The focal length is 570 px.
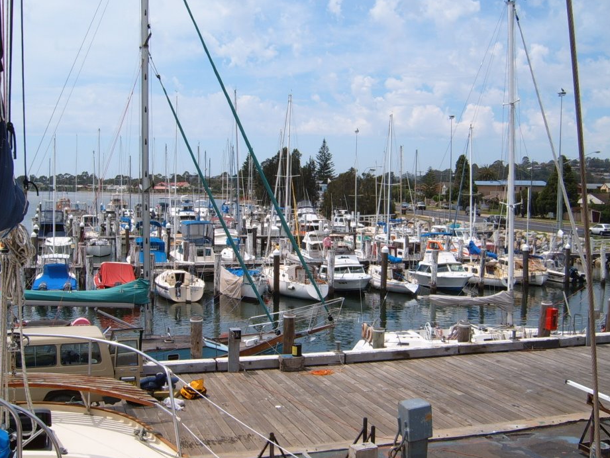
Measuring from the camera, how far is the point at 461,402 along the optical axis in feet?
37.4

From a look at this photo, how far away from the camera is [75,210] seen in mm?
66025

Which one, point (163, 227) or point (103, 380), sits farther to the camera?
point (163, 227)

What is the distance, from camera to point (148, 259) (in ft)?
49.9

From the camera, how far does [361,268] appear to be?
3866 cm

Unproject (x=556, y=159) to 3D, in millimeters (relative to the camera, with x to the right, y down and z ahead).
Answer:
(6211, -1722, 14124)

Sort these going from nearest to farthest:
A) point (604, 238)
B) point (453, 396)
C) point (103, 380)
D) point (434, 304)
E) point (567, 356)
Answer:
1. point (103, 380)
2. point (453, 396)
3. point (567, 356)
4. point (434, 304)
5. point (604, 238)

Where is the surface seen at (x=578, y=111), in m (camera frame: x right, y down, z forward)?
(1.82, -0.78, 3.79)

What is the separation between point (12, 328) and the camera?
5.62 m

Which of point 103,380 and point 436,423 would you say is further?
point 436,423

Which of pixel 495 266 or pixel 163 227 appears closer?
pixel 495 266

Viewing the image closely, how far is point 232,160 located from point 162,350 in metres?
44.3

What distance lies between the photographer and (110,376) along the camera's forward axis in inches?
412

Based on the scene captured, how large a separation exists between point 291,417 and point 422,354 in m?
5.19

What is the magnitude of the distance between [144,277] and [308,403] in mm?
6528

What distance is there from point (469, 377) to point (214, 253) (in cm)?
3069

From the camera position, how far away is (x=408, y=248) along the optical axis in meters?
46.9

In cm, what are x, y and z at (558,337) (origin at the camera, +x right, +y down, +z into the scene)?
(709, 304, 1604)

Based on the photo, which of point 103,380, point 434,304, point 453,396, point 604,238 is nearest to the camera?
point 103,380

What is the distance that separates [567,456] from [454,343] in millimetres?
7100

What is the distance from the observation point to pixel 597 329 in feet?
64.2

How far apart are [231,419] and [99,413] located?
3527 millimetres

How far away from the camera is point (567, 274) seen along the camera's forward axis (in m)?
42.6
